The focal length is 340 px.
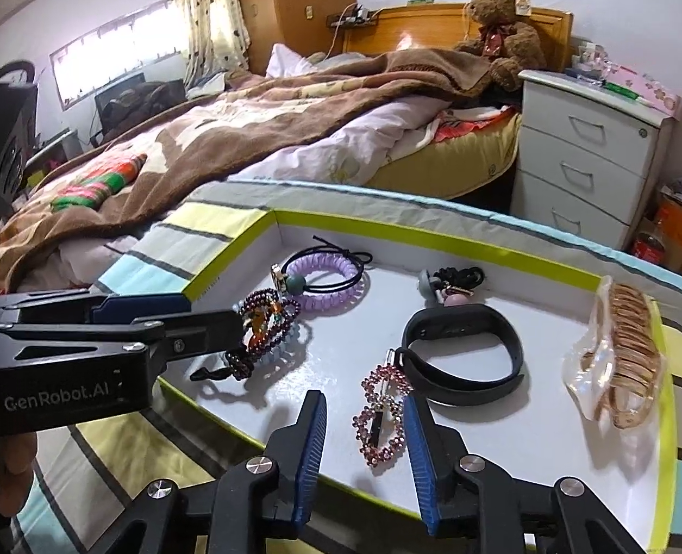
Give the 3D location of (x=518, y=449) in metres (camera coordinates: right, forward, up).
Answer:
(0.082, 0.124, -0.078)

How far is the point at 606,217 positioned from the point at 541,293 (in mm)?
767

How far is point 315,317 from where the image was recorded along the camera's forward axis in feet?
0.665

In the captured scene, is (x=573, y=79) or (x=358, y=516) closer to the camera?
(x=358, y=516)

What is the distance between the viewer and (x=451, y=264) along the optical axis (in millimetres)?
205

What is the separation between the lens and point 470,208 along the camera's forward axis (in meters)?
0.279

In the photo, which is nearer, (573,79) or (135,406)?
(135,406)

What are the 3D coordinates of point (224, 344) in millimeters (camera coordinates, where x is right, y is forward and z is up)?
(-52, 141, -29)

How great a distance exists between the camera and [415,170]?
74.4 cm

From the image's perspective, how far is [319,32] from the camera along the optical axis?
1696 millimetres

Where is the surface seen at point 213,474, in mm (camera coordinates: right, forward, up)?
(-65, 136, -95)

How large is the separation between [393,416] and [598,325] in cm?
12.6

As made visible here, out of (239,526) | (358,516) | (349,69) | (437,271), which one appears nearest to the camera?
(239,526)

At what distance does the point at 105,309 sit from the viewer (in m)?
0.141

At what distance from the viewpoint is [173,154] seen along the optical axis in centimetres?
80.7

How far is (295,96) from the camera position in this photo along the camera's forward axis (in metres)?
1.103

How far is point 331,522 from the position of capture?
11.5cm

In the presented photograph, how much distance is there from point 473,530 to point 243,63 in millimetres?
2883

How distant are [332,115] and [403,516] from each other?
844 mm

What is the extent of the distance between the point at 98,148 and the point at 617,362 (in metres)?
2.119

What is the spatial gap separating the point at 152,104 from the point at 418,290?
2420 millimetres

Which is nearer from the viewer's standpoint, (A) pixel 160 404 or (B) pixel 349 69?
(A) pixel 160 404

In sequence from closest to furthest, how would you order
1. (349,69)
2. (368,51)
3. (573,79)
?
(573,79) → (349,69) → (368,51)
